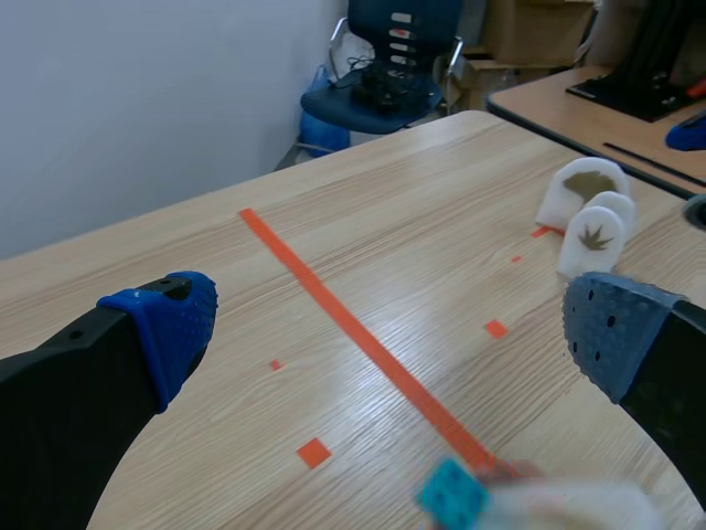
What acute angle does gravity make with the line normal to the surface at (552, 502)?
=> Approx. 1°
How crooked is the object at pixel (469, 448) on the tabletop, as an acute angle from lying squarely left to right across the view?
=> Approx. 53°
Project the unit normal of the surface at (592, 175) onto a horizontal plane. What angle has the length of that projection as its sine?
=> Approx. 88°
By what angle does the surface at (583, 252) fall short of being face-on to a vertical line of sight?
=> Approx. 86°
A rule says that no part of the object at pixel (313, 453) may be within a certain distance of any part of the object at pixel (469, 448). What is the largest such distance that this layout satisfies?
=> Approx. 8.2 cm
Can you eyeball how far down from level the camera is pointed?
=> Approx. 42°
